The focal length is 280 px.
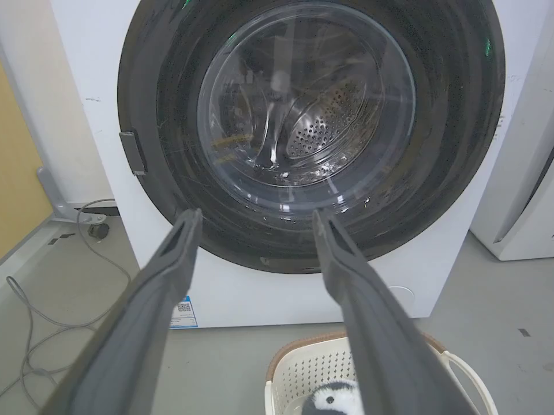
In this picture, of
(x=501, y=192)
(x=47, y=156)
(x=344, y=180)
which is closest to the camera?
(x=344, y=180)

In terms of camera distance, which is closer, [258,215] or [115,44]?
[115,44]

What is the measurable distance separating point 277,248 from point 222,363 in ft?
1.030

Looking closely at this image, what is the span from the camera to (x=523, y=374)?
0.564 meters

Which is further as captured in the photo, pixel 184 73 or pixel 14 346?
pixel 14 346

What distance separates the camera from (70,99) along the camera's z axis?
0.834m

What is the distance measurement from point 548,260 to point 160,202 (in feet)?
3.462

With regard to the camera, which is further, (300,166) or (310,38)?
(300,166)

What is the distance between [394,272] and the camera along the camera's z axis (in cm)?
56.1

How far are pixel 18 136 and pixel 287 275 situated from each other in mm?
940

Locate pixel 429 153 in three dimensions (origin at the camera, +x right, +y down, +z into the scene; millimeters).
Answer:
(213, -76, 400)

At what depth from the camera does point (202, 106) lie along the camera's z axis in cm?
38.6

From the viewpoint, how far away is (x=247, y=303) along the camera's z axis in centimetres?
58.9

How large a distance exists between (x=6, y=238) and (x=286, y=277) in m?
0.869

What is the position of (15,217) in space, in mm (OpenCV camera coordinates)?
(-820, 33, 810)

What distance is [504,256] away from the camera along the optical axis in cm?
81.0

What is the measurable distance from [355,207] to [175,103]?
0.313 meters

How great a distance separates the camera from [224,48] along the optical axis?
34.3cm

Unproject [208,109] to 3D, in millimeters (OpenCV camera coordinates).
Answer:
(-99, -140, 393)

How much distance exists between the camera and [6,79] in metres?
0.754

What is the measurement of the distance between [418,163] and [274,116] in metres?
0.222

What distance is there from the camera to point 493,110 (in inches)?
13.97

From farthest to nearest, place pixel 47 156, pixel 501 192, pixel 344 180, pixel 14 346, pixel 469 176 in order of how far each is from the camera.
pixel 47 156
pixel 501 192
pixel 14 346
pixel 344 180
pixel 469 176
